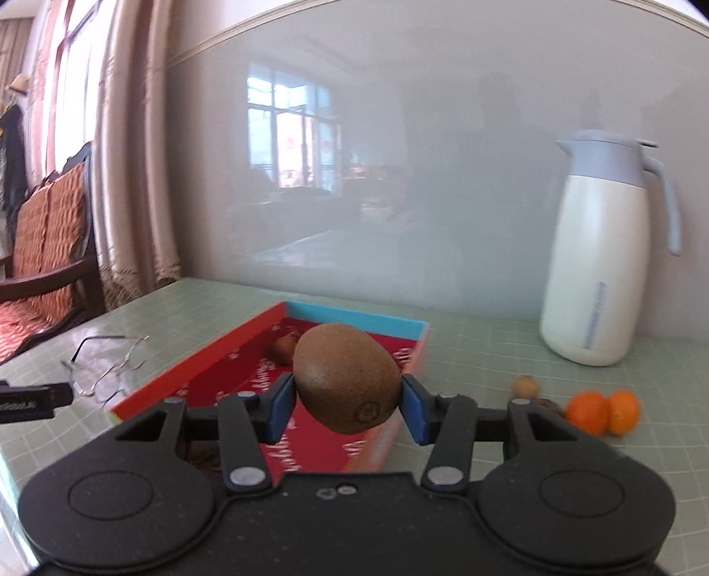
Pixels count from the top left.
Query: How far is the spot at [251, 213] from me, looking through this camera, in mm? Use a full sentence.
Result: The spot at [251, 213] is at a depth of 610mm.
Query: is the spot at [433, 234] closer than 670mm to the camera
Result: yes
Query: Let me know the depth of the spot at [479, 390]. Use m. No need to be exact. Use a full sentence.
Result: Along the camera's viewing axis, the spot at [479, 390] is 0.30m out.
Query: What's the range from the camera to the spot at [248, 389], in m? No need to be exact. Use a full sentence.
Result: The camera sees the spot at [248, 389] at a depth of 0.30m.
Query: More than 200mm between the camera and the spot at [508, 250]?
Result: yes
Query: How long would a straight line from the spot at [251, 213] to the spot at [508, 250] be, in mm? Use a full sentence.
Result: The distance of the spot at [251, 213] from the spot at [508, 250] is about 455mm.
